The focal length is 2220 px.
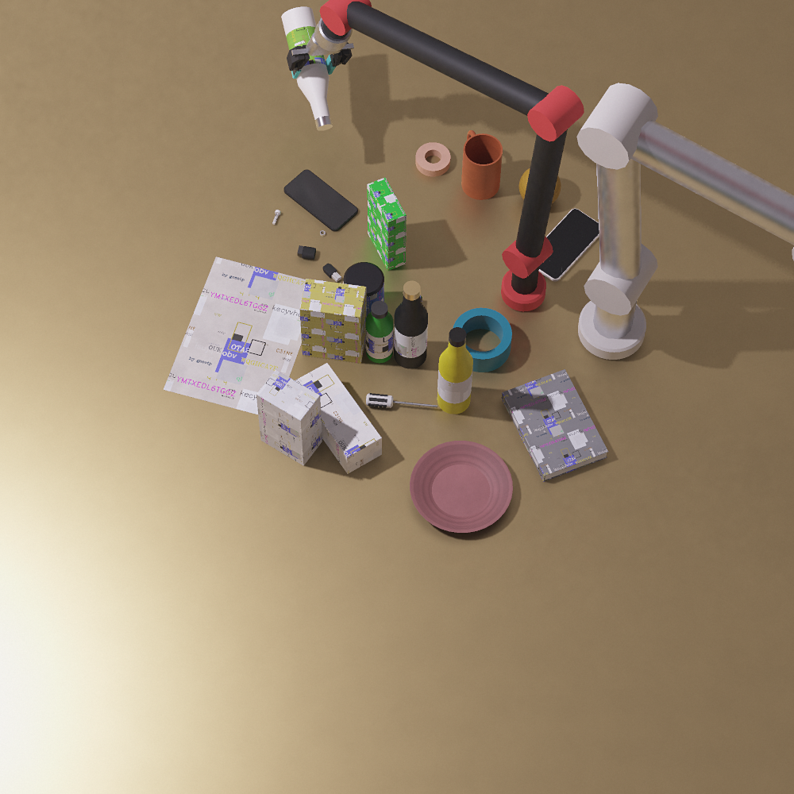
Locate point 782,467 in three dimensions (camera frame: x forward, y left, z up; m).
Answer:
(3.941, -0.686, -0.125)

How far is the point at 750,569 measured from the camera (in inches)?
151.34

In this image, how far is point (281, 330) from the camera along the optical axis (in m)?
4.071

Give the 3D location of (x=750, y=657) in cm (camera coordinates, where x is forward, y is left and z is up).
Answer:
(376.5, -60.1, -44.3)

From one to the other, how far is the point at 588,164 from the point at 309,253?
1.883 ft

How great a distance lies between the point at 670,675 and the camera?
3748mm

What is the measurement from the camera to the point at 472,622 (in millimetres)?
3793

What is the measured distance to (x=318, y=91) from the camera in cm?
410.6

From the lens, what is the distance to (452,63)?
3702 millimetres

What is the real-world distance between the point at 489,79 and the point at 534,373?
620 mm

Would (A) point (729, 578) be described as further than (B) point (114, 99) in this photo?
No

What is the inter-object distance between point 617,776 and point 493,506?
1.732ft

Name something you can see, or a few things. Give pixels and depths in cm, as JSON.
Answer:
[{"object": "book", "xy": [554, 425], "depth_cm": 395.2}]

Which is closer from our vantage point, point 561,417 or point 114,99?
point 561,417

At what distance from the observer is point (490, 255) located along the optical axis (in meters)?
4.153

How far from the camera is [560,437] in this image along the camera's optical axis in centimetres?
394.1

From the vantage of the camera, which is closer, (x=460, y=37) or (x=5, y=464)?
(x=5, y=464)

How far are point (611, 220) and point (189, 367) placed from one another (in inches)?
33.03
